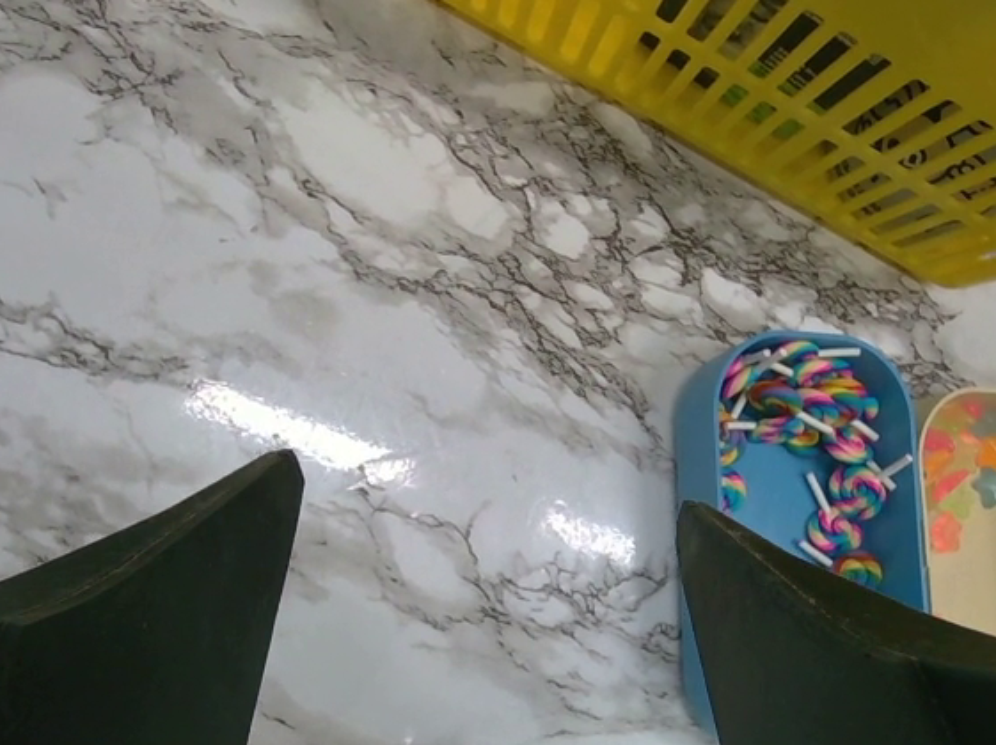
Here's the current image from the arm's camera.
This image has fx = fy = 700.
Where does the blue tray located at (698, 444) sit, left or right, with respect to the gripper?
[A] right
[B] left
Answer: A
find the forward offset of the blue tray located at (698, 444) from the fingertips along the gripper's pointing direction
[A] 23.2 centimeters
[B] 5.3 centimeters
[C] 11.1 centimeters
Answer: C
